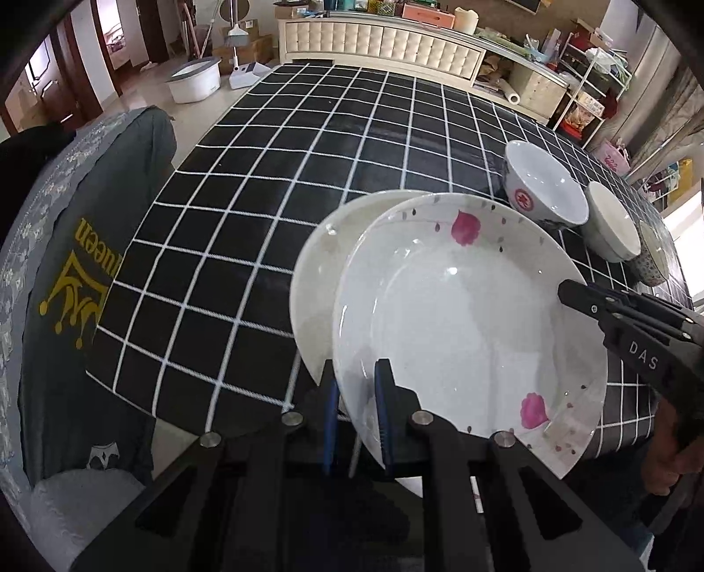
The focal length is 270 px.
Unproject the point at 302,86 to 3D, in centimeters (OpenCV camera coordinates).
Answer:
(-8.2, -32.4, 32.1)

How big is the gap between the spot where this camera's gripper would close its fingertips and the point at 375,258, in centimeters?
5.7

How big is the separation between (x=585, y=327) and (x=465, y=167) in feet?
0.716

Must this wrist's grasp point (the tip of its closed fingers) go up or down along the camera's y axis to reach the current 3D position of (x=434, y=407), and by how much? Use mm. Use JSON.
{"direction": "down", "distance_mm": 25}

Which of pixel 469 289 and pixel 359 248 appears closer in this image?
pixel 359 248

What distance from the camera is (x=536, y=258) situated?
16.3cm

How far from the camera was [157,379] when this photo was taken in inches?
6.14

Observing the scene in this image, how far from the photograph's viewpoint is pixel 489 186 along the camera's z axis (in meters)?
0.260

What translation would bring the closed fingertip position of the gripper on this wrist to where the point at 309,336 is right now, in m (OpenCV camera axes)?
(-0.027, -0.011, 0.025)

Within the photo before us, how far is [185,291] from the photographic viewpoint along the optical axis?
186 mm

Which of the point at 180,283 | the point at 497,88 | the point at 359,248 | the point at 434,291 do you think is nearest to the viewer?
the point at 359,248

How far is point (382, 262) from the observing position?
0.489ft

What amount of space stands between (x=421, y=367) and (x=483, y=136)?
34.5cm

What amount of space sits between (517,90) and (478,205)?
5.873 feet

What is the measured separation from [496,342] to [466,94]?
1.525 ft

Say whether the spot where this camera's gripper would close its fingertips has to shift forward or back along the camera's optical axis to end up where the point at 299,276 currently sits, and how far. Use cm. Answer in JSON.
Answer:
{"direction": "forward", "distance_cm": 3.4}

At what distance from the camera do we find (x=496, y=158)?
0.287 meters

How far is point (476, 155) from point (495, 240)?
18.2 cm

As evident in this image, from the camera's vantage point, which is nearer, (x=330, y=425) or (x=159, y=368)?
(x=330, y=425)

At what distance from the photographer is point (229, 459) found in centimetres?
6.0

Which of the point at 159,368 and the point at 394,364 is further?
the point at 159,368

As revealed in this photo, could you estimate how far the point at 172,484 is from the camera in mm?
45

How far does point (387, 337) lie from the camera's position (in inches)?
5.50

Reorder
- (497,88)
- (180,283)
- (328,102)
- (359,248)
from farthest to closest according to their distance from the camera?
(497,88) → (328,102) → (180,283) → (359,248)

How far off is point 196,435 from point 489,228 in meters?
0.252

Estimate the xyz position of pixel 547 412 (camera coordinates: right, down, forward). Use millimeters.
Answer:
(124, 76, 130)

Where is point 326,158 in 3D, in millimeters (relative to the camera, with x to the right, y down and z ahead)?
(-30, -140, 251)
